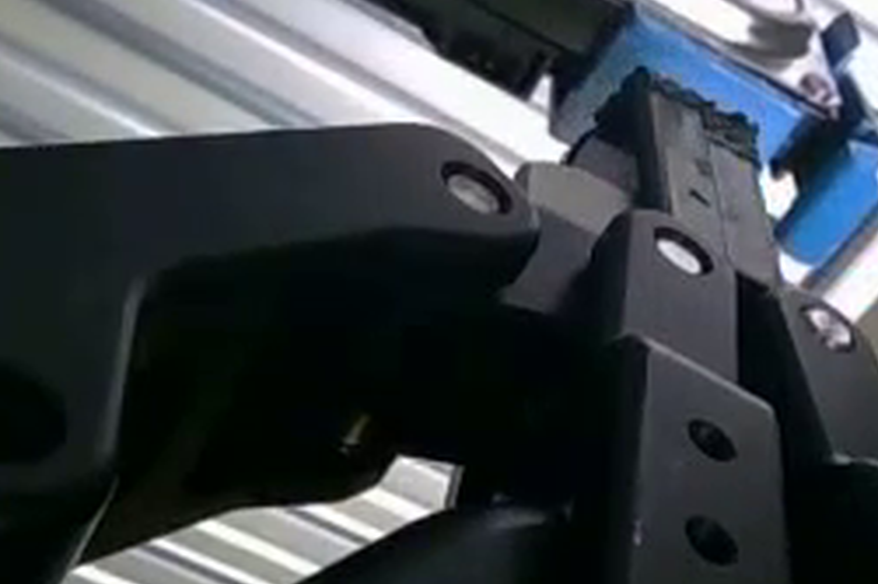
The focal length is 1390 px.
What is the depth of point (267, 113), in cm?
35.2
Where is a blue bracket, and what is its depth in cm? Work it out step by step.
Position in the image: (830, 152)
Edges: (615, 33), (877, 167)
Size in the image = sqrt((877 - 615)^2 + (167 - 33)^2) = 294 px
True size ≈ 3.8 cm
Depth = focal length * true size / size in the image = 1390 * 3.8 / 294 = 18.0 cm
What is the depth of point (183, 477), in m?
0.096
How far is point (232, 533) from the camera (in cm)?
43.2
